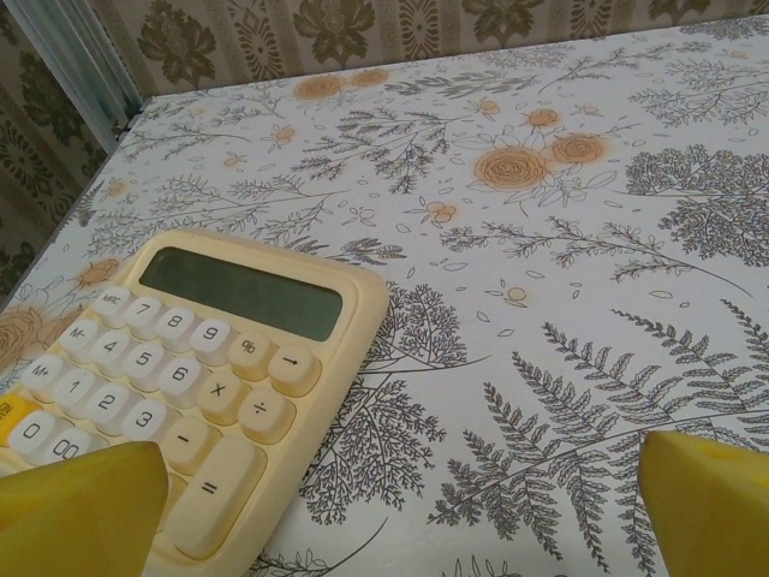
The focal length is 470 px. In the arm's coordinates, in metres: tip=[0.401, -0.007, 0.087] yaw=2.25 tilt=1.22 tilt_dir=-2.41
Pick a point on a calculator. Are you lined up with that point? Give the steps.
Calculator: pixel (220, 351)
Spot straight below the gripper: (426, 556)
Offset right in the picture ≈ -0.072 m
Offset up in the picture ≈ 0.066 m
Picture right, in the arm's axes = (cos(yaw), sin(yaw)) = (cos(2.25), sin(2.25)) = (-0.628, 0.778)
Picture up, in the arm's axes = (-sin(yaw), cos(yaw)) = (-0.778, -0.628)
Move = offset right × picture right + offset up × picture up = -0.072 × (-0.628, 0.778) + 0.066 × (-0.778, -0.628) = (-0.006, -0.097) m
Target = tip + move = (0.401, -0.007) + (-0.006, -0.097) = (0.395, -0.104) m
Length of the move = √((-0.006)² + (-0.097)²) = 0.097 m
Lined up (within 0.02 m)? 0.097 ≥ 0.02, so no
